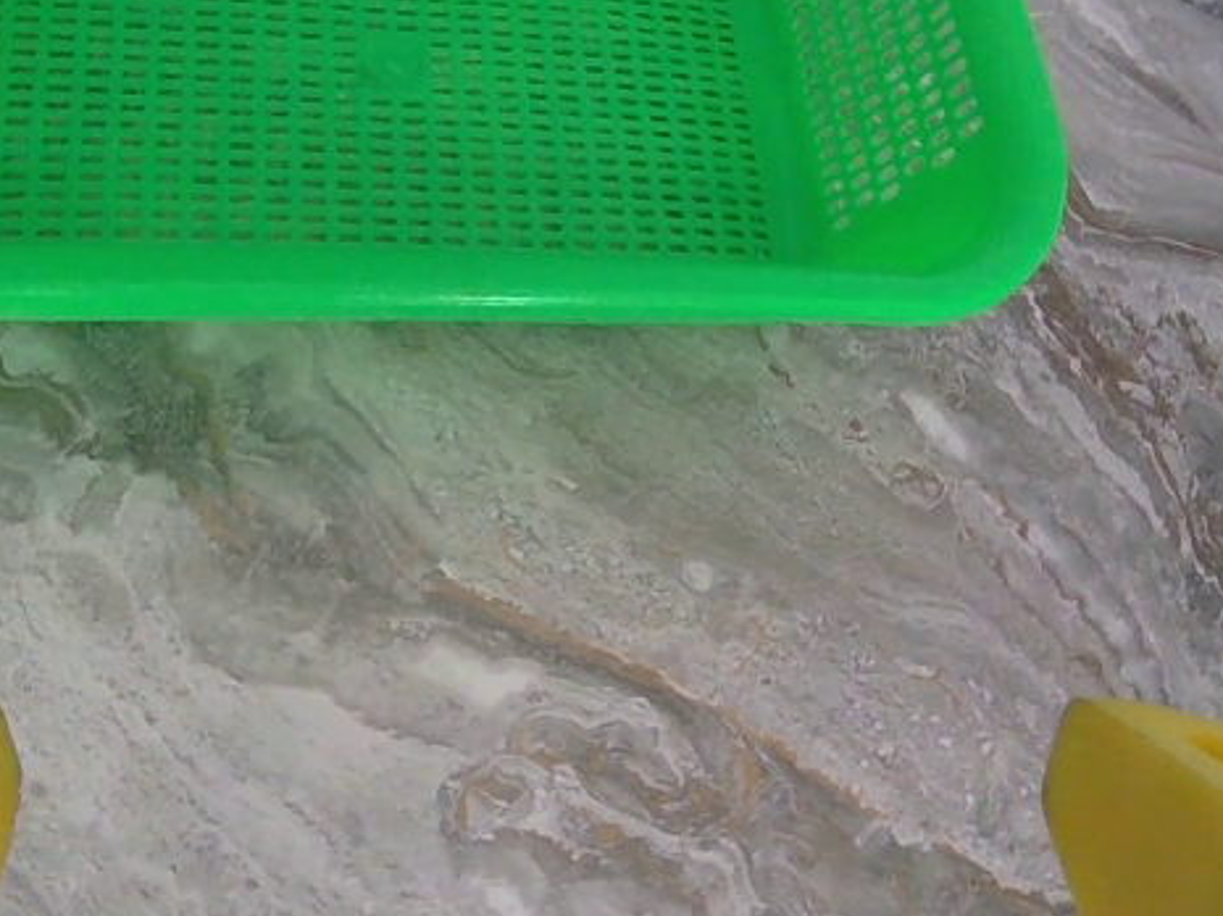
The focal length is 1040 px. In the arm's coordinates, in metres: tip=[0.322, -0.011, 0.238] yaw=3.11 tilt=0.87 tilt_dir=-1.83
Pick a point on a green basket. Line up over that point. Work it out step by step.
Green basket: at (401, 288)
Where the gripper would land: (336, 783)
Offset right in the picture ≈ 0.000 m
Offset up in the picture ≈ 0.106 m
Picture right, in the arm's axes = (cos(yaw), sin(yaw)) = (cos(3.11), sin(3.11)) = (-1.000, 0.032)
Picture up, in the arm's axes = (-sin(yaw), cos(yaw)) = (-0.032, -1.000)
Move = offset right × picture right + offset up × picture up = 0.000 × (-1.000, 0.032) + 0.106 × (-0.032, -1.000) = (-0.003, -0.106) m
New position = tip + move = (0.322, -0.011) + (-0.003, -0.106) = (0.319, -0.117) m
Distance to move = √((-0.003)² + (-0.106)²) = 0.106 m
Lined up to begin with (within 0.02 m)? 0.106 ≥ 0.02, so no
